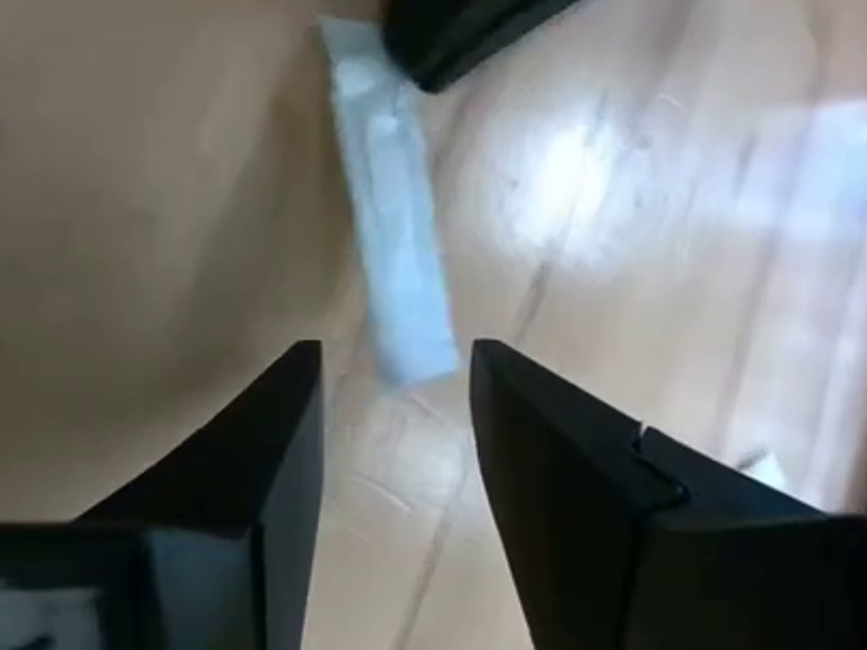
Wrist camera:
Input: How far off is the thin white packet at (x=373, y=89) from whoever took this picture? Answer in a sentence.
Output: Relative to the camera, the thin white packet at (x=373, y=89) sits at a depth of 122mm.
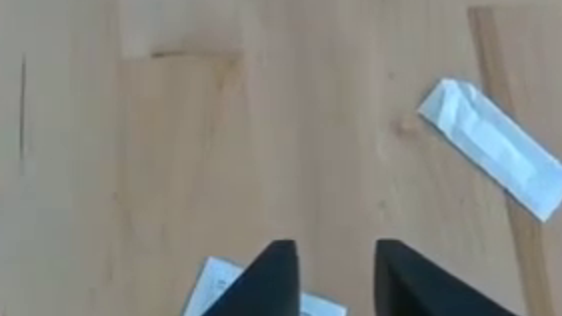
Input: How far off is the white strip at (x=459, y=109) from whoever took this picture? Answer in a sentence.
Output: Relative to the camera, the white strip at (x=459, y=109) sits at a depth of 239mm.
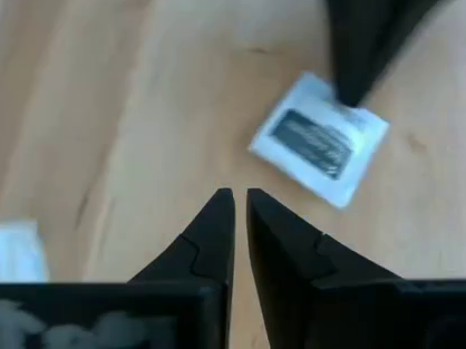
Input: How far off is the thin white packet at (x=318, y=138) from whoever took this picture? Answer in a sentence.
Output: Relative to the camera, the thin white packet at (x=318, y=138) sits at a depth of 176mm.
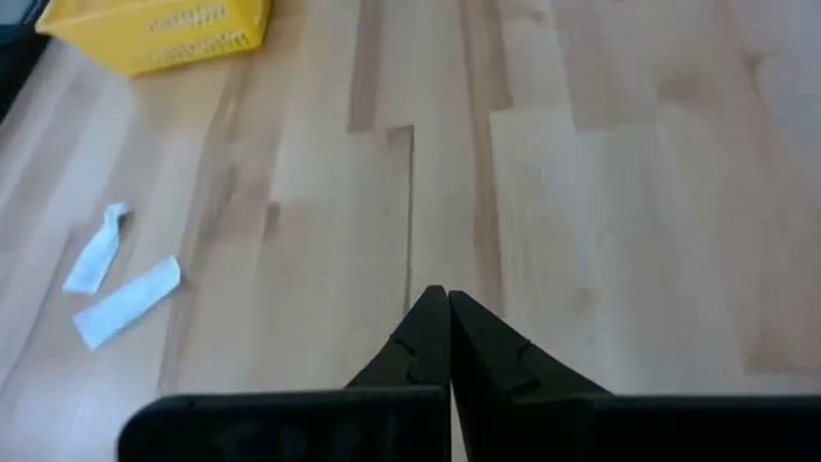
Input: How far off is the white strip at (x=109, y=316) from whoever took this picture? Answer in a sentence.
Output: Relative to the camera, the white strip at (x=109, y=316) sits at a depth of 232mm.
